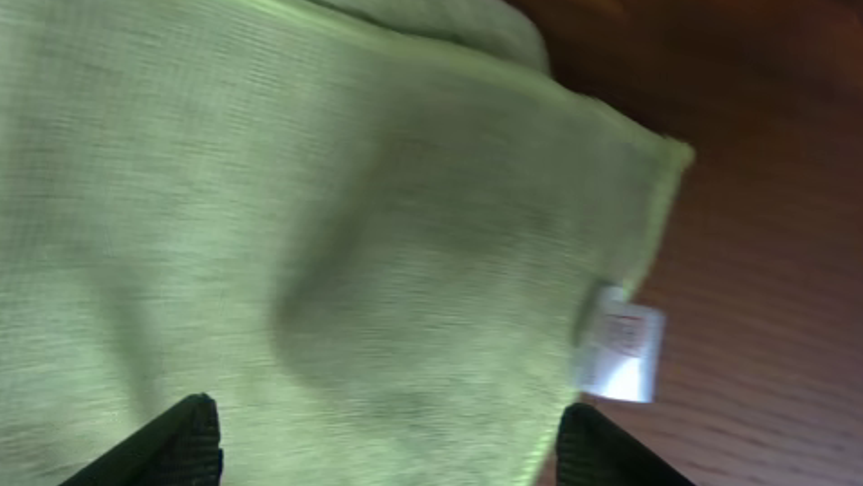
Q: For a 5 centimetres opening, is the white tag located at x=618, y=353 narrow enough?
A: yes
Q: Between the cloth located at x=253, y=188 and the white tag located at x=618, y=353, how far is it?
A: 10.3 centimetres
